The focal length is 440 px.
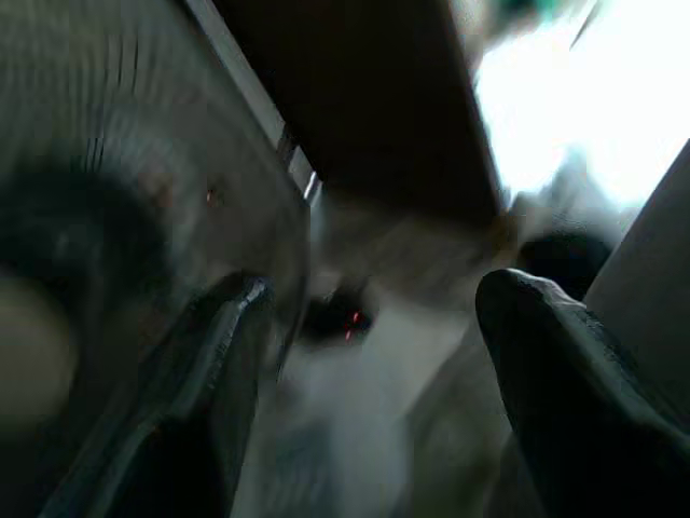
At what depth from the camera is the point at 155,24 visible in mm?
243

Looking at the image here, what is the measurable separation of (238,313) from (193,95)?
23.1 cm

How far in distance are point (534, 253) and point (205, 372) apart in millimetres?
908

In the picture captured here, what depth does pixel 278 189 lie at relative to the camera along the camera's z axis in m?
0.30

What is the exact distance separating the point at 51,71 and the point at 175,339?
253mm

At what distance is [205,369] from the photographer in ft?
0.21

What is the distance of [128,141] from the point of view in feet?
0.92

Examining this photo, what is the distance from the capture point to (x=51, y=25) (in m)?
0.23

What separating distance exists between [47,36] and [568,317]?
0.29m

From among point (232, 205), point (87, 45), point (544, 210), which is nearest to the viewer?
point (87, 45)

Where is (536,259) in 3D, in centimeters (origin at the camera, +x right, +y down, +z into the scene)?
(38.1, 0.3, 89.1)

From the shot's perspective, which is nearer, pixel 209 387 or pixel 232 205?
pixel 209 387

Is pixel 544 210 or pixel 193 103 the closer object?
pixel 193 103

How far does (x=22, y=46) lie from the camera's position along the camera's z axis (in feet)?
0.77

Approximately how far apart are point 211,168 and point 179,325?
0.781 ft

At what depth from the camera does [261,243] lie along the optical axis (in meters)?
0.31

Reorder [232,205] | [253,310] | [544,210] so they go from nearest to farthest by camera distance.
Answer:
[253,310] → [232,205] → [544,210]

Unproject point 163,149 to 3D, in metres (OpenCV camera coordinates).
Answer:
(-0.123, -0.072, 0.287)

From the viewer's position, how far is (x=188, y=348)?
0.07 meters

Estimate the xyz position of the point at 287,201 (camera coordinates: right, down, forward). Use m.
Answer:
(-0.043, -0.040, 0.305)

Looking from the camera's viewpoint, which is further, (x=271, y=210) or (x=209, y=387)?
(x=271, y=210)

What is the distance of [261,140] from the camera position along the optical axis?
0.28 metres

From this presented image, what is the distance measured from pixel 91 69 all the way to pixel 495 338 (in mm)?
269
